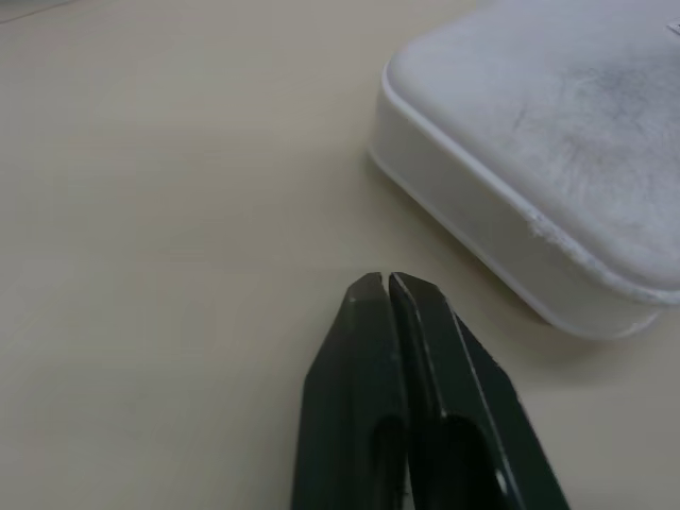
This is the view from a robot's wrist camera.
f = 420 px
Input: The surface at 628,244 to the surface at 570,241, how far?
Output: Approx. 10mm.
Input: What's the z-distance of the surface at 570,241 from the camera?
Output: Approx. 85mm.
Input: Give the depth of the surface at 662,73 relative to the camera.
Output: Approx. 109mm.
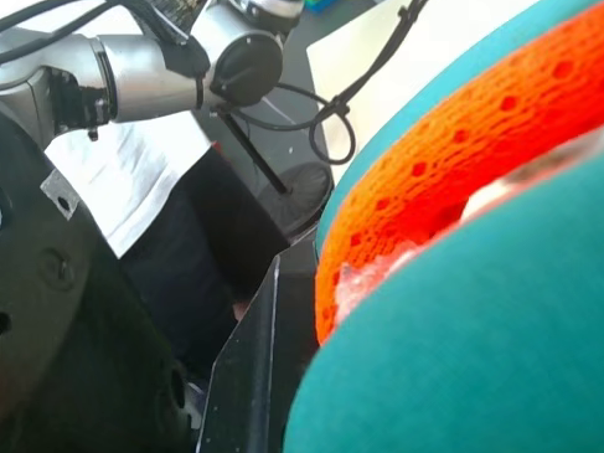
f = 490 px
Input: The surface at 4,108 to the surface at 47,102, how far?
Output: Approx. 55mm.
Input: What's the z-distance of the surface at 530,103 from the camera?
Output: Approx. 72mm.
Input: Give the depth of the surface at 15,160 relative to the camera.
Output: Approx. 255mm.
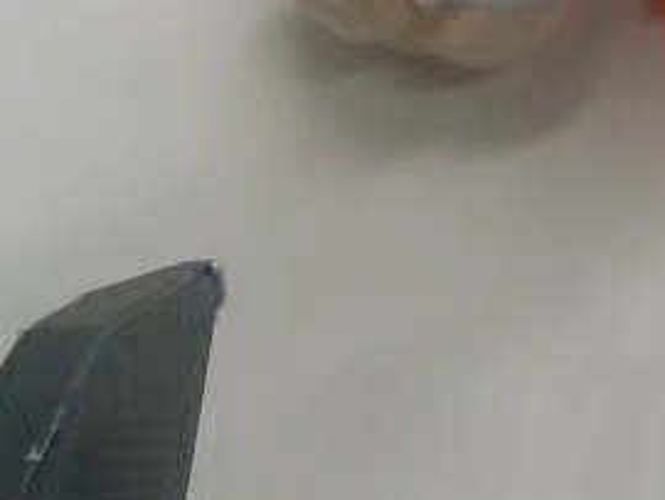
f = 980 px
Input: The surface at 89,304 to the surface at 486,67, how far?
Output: Approx. 183mm.
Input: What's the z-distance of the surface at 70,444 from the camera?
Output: Approx. 69mm.
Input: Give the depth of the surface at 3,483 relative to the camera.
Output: Approx. 65mm.
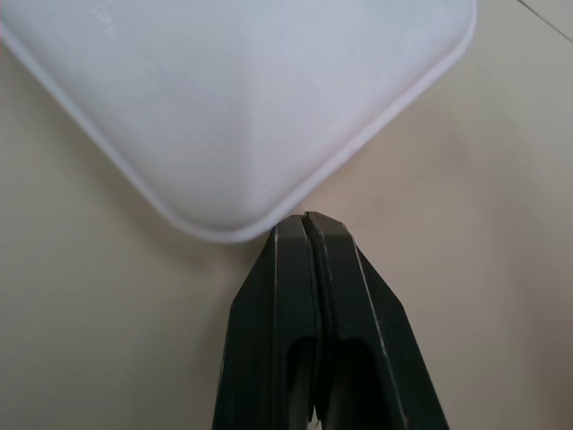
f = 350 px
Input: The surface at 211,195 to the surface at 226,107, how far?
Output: Approx. 21mm.
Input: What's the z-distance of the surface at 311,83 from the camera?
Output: Approx. 88mm.
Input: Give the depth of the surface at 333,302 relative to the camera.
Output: Approx. 60mm.
